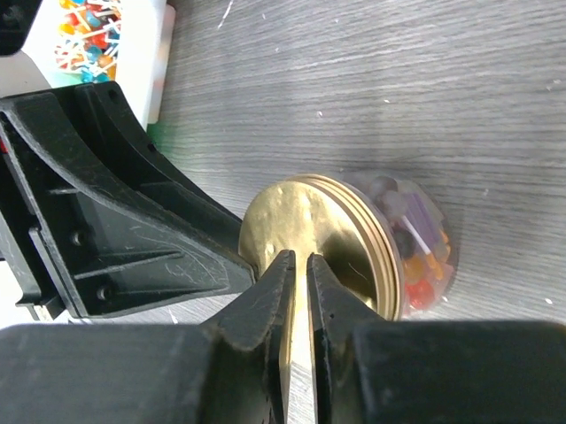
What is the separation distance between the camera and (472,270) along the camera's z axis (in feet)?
0.557

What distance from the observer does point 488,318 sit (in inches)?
6.76

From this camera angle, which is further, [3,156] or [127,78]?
[127,78]

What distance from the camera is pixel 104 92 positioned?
7.52 inches

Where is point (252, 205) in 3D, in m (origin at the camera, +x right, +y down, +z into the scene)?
(-0.013, -0.003, 0.175)

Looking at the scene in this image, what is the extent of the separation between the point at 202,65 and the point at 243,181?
9.9 centimetres

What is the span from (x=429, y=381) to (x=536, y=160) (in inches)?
5.89

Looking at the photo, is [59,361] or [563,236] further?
[563,236]

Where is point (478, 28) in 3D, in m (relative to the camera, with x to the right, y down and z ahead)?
(0.082, -0.077, 0.154)

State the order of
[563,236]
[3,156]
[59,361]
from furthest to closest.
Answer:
1. [3,156]
2. [563,236]
3. [59,361]

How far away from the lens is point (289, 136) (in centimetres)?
24.4

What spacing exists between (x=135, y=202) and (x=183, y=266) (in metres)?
0.036

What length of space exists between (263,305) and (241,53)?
0.220m

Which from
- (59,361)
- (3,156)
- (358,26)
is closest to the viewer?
(59,361)

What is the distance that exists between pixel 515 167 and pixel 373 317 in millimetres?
108

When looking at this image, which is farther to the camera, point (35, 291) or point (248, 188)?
point (248, 188)

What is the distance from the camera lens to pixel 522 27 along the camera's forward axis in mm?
143

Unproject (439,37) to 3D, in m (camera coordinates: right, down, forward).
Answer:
(0.070, -0.078, 0.167)

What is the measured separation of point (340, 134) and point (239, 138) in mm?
93

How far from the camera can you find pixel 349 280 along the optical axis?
138 millimetres

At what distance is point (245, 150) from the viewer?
0.278 m

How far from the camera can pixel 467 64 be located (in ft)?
0.524

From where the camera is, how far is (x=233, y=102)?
0.281 meters
